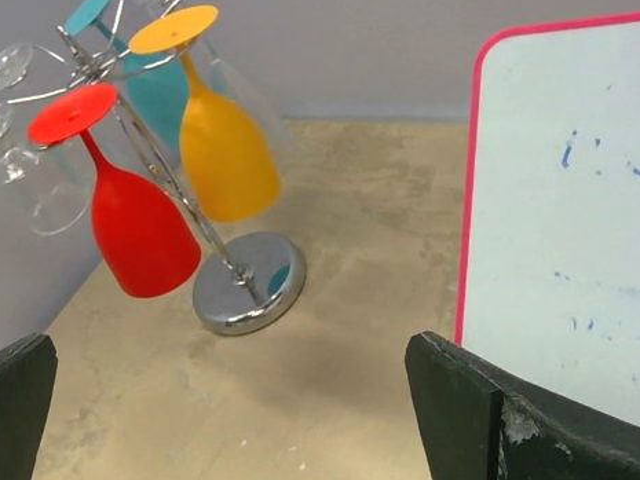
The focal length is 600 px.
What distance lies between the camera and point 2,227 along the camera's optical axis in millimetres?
793

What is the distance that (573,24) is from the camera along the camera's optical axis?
42.5 cm

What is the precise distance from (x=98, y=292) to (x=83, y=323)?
0.184ft

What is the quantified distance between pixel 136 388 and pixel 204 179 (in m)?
0.300

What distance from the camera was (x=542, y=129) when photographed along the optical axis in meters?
0.440

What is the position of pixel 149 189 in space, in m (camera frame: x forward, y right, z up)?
(0.485, -0.142, 0.042)

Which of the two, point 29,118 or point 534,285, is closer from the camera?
point 534,285

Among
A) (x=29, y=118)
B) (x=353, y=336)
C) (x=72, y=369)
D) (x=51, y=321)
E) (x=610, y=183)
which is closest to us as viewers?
(x=610, y=183)

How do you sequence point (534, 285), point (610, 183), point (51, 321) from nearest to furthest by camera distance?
point (610, 183)
point (534, 285)
point (51, 321)

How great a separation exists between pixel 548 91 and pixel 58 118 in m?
0.349

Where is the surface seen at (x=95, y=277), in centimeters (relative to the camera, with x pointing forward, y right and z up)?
(86.7, -34.0, -5.5)

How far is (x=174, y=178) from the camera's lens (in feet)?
2.065

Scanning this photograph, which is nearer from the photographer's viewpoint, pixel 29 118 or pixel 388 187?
pixel 29 118

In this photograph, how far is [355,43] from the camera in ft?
2.651

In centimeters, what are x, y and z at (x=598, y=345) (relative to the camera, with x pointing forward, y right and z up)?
(43.7, 18.9, -7.4)

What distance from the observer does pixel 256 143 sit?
0.543 m

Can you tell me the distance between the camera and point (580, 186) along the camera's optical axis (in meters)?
0.432

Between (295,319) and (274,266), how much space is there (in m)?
0.077

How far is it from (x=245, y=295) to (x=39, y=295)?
368 millimetres

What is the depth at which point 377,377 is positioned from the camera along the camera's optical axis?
58.6 cm

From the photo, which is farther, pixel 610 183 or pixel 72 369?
pixel 72 369

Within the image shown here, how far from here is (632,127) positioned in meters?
0.413

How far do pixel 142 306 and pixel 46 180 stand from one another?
303mm
